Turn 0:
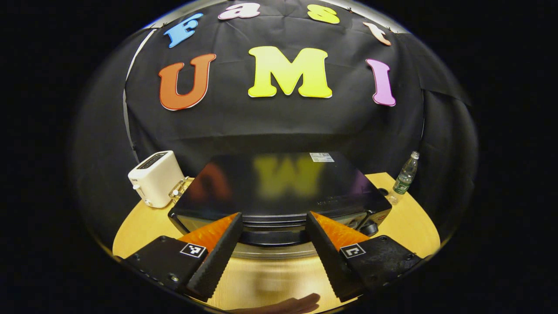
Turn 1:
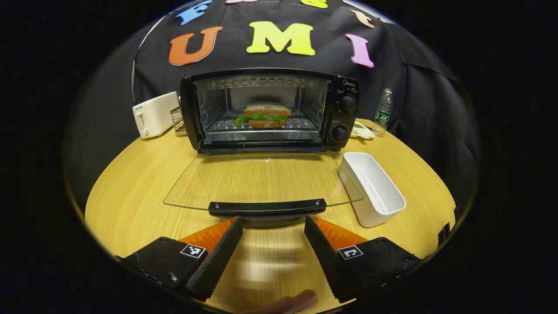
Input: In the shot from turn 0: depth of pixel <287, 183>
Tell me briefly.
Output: 7.7 inches.
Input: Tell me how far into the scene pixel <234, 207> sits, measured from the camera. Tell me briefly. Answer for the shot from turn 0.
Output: I'd say 5.9 inches.
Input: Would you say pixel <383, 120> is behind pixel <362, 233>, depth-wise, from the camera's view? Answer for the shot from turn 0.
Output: Yes
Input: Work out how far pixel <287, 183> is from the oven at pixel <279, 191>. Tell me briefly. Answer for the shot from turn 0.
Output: roughly 0.9 inches
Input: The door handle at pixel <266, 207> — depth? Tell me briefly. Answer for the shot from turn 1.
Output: Maybe 5.5 inches.
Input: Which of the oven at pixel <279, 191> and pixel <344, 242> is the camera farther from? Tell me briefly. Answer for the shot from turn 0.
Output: Looks like the oven at pixel <279, 191>.
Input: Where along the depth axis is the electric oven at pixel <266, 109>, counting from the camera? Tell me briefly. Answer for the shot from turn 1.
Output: I'd say 10.3 inches.
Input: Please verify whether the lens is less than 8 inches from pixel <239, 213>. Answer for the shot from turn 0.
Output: Yes
